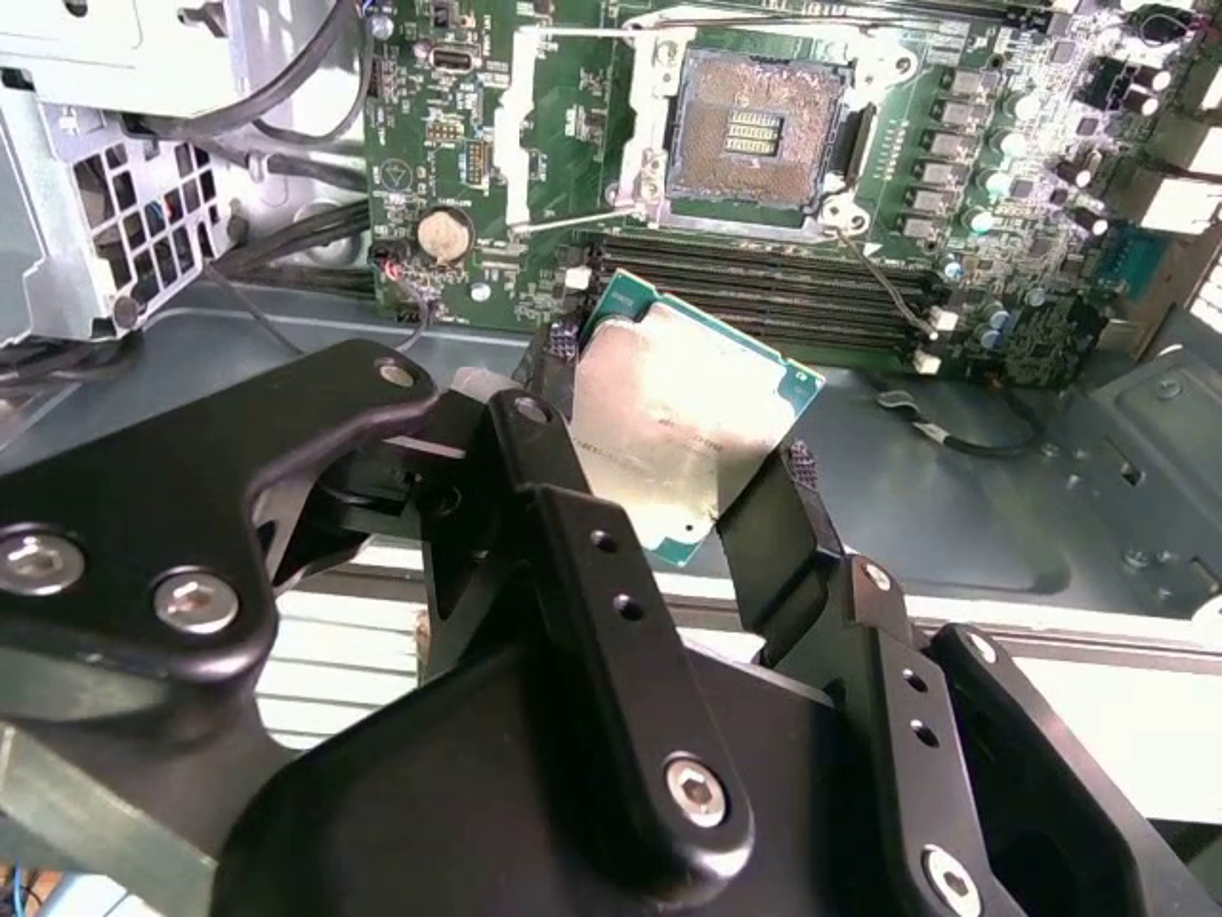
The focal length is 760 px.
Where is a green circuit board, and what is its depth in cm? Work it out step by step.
Pixel: (999, 239)
Edge pixels: (371, 177), (1102, 198)
Size in the image = sqrt((1102 - 371)^2 + (198 - 177)^2) = 731 px
Physical size: about 27.9 cm
Depth = focal length * physical size / size in the image = 760 * 27.9 / 731 = 29.0 cm
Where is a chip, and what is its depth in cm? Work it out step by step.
Pixel: (757, 119)
Edge pixels: (678, 122), (832, 141)
Size in the image = sqrt((832 - 678)^2 + (141 - 122)^2) = 155 px
Physical size: about 5.7 cm
Depth = focal length * physical size / size in the image = 760 * 5.7 / 155 = 27.9 cm
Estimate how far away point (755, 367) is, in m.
0.148
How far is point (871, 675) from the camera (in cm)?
9.3
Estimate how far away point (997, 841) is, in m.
0.095
